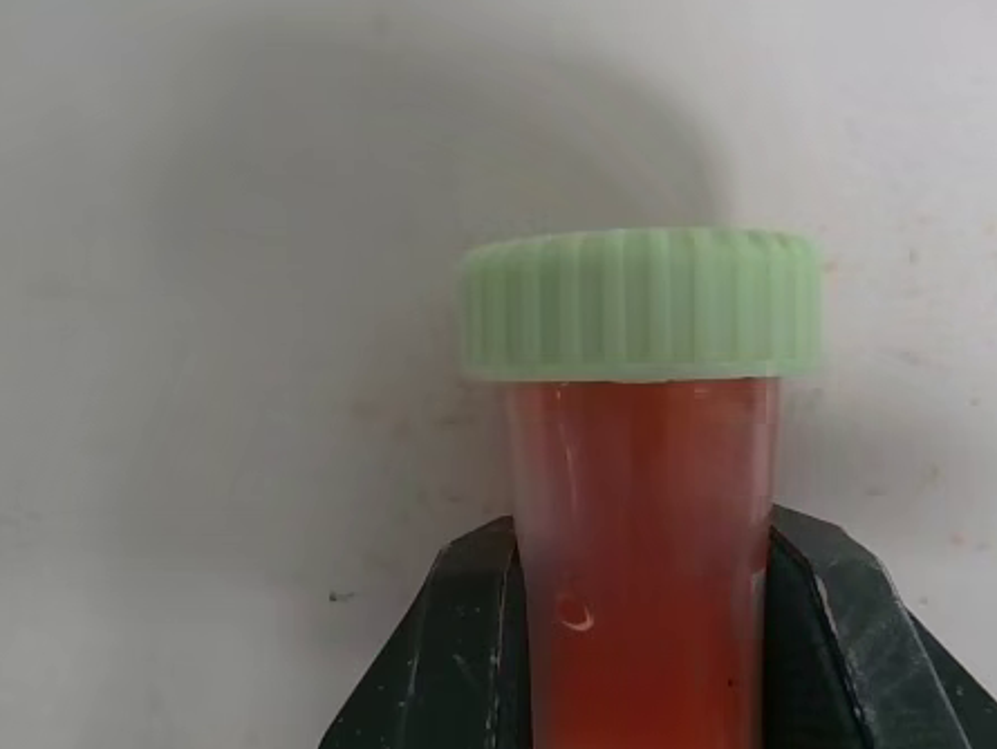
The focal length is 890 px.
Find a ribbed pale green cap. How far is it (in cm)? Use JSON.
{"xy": [639, 303], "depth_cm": 7.2}
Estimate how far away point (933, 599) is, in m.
0.106
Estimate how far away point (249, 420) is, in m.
0.099
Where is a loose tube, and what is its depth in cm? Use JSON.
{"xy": [639, 597], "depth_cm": 7.8}
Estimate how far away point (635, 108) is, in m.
0.095
